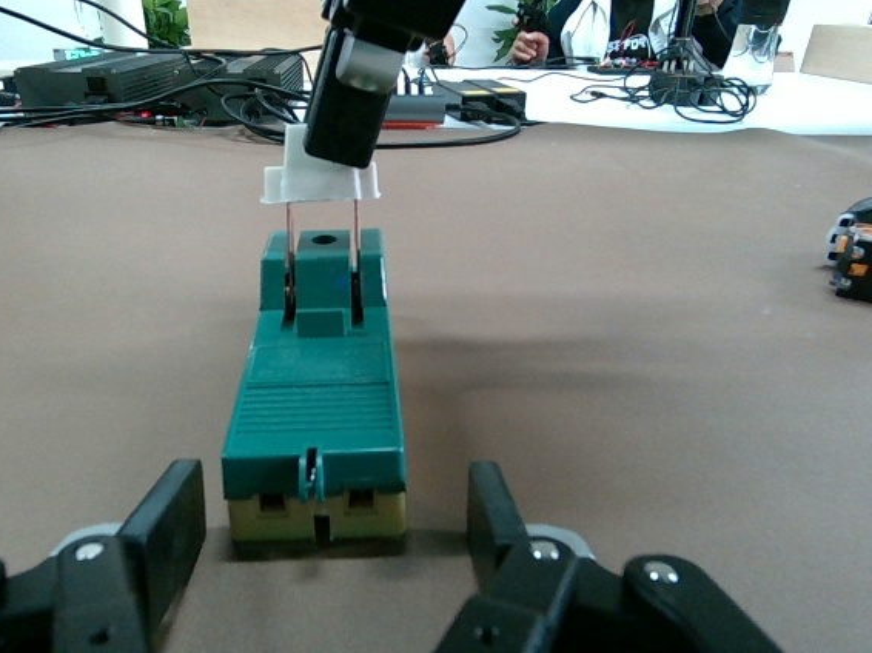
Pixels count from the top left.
To grasp the load switch near (315,399), what opening width is needed?
roughly 4cm
What distance separates the load switch near (315,399) from the white handle near (321,184)?
roughly 8cm
I'm trying to tell which is farther from the camera, the white handle near (321,184) or the load switch near (315,399).
the white handle
